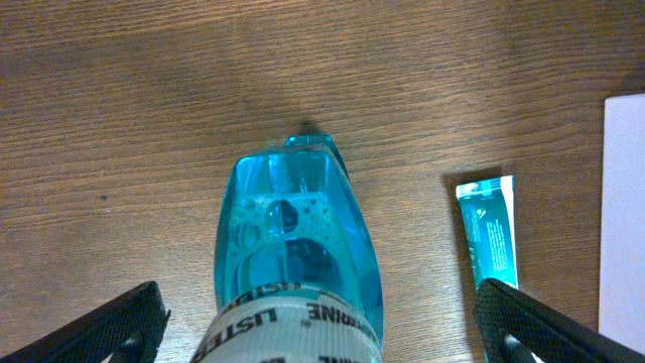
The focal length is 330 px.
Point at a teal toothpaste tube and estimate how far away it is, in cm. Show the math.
Position in the image: (485, 197)
Edges: (465, 233), (513, 231)
Size in pixels = √((513 - 465)² + (233 - 231)²) = 48 px
True size ≈ 2.7 cm
Depth = focal length × true size / size in pixels = 330 × 2.7 / 48 = 18.6 cm
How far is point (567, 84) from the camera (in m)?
0.188
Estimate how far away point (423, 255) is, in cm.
20.8
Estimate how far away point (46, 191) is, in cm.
20.4
